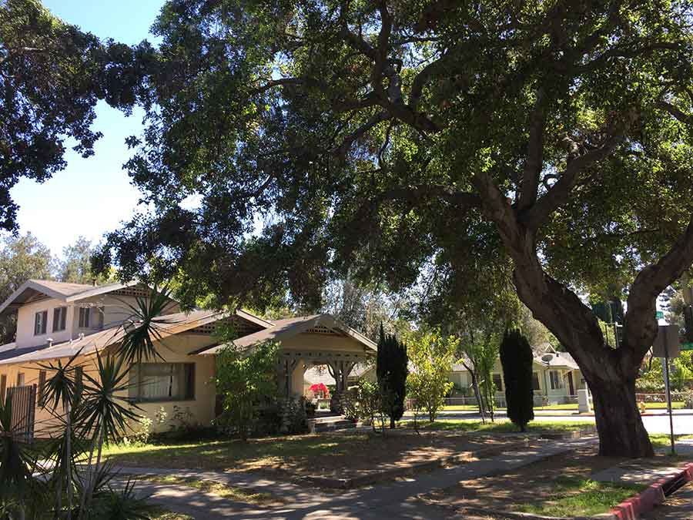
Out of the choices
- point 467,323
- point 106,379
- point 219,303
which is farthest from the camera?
point 467,323

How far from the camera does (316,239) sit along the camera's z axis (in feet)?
48.0

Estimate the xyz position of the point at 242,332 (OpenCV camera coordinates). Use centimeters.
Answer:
(-455, 318, 2406)

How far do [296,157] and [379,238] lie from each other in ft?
12.4

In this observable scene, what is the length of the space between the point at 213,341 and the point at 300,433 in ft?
16.7

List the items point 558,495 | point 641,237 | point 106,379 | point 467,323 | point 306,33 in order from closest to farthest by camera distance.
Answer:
point 106,379, point 558,495, point 306,33, point 641,237, point 467,323

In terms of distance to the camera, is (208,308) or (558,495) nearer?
(558,495)

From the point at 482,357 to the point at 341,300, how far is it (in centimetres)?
2250

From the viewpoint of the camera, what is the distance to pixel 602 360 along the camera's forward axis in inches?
492

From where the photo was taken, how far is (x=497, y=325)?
74.7ft

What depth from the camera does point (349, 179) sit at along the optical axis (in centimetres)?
1444

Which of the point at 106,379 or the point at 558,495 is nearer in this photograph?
the point at 106,379

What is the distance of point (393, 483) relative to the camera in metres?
10.5

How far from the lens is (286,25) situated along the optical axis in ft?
40.8

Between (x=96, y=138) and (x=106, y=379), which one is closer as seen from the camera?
(x=106, y=379)

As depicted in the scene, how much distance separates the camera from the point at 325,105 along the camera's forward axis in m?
12.5

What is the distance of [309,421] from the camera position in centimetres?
2161

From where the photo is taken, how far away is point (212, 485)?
10.4 meters

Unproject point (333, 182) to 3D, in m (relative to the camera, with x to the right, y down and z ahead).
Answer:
(-0.32, -1.95, 13.84)

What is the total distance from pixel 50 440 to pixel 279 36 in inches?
363

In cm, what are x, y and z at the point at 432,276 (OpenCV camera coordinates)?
(287, 54, 1831)

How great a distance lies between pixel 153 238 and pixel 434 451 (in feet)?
28.5

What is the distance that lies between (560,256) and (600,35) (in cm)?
789
